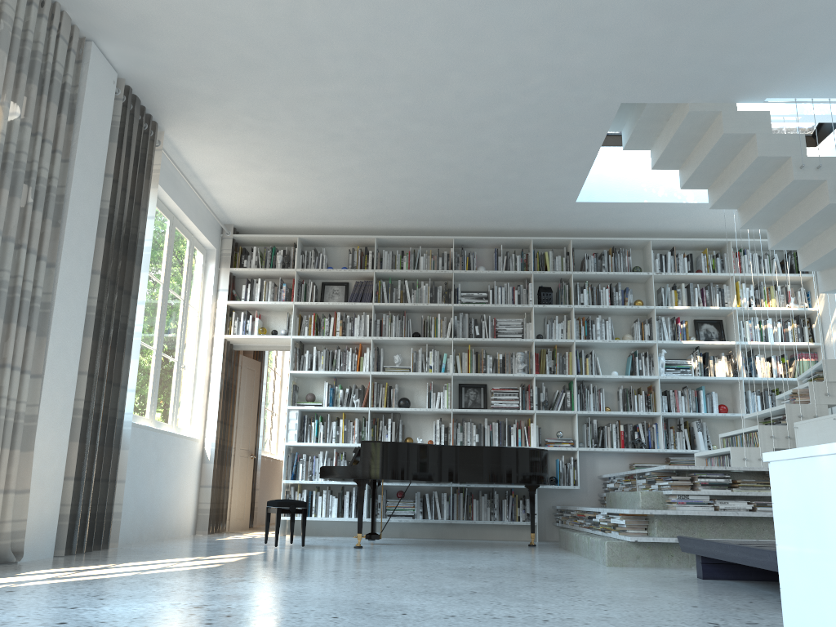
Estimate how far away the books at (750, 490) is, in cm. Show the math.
Edge pixels: (729, 491), (770, 490)
Actual size ≈ 29.6 cm
Size in pixels = √((770 - 729)² + (491 - 490)²) = 41 px
Focal length ≈ 720 px
Depth = focal length · actual size / size in pixels = 720 · 29.6 / 41 = 519.8 cm
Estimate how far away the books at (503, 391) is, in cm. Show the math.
Edge pixels: (490, 390), (518, 391)
Actual size ≈ 29.4 cm
Size in pixels = √((518 - 490)² + (391 - 390)²) = 28 px
Depth = focal length · actual size / size in pixels = 720 · 29.4 / 28 = 756.0 cm
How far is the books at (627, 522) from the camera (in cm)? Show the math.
Edge pixels: (610, 521), (648, 522)
Actual size ≈ 24.8 cm
Size in pixels = √((648 - 610)² + (522 - 521)²) = 38 px
Depth = focal length · actual size / size in pixels = 720 · 24.8 / 38 = 469.9 cm
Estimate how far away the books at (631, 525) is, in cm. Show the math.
Edge pixels: (618, 527), (648, 525)
Actual size ≈ 20.1 cm
Size in pixels = √((648 - 618)² + (527 - 525)²) = 30 px
Depth = focal length · actual size / size in pixels = 720 · 20.1 / 30 = 482.4 cm
